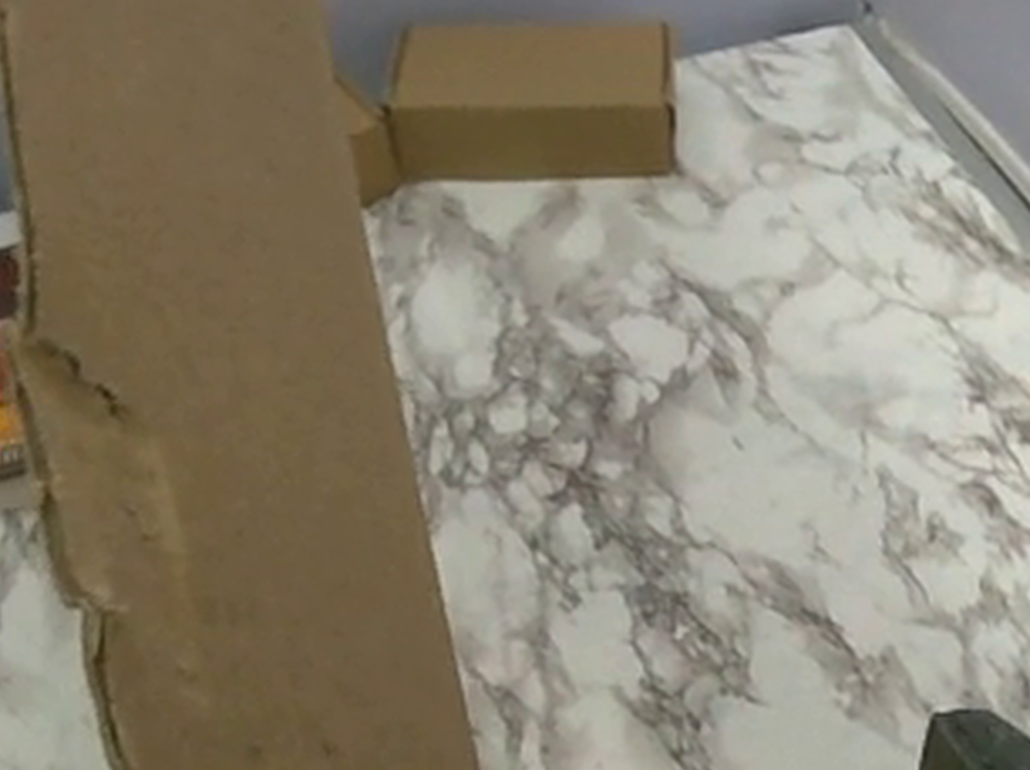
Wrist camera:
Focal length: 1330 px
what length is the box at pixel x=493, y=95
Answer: 7.0 in
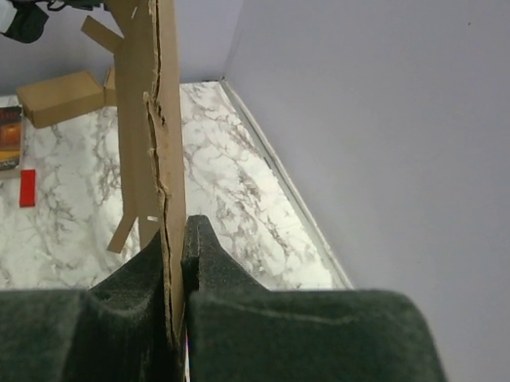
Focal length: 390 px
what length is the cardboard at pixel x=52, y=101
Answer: 7.4 in
